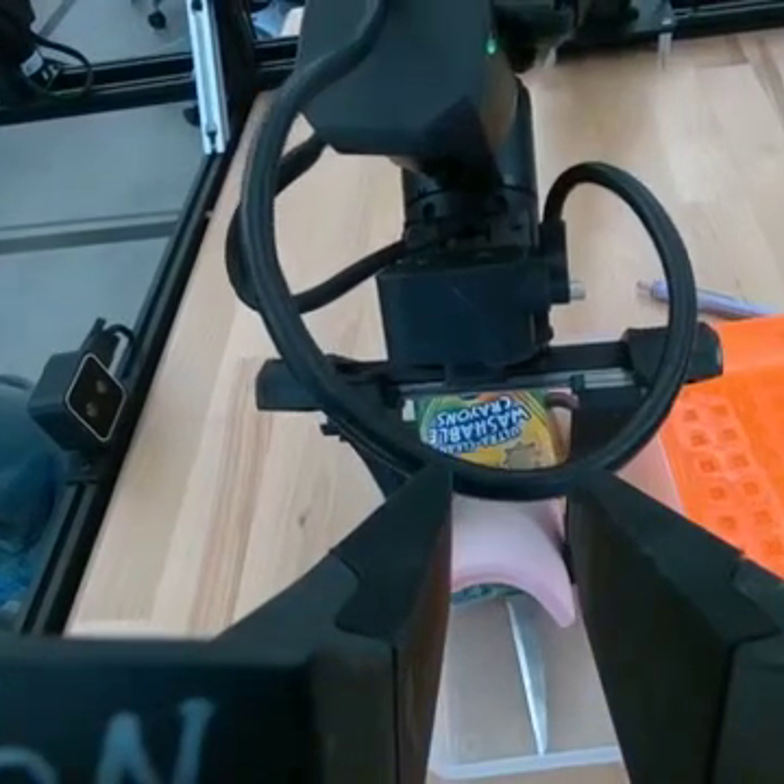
**Question:** The green-and-yellow crayon box at (488, 427) closer than 80 millimeters to the fingertips? Answer yes or no.
**Answer:** No

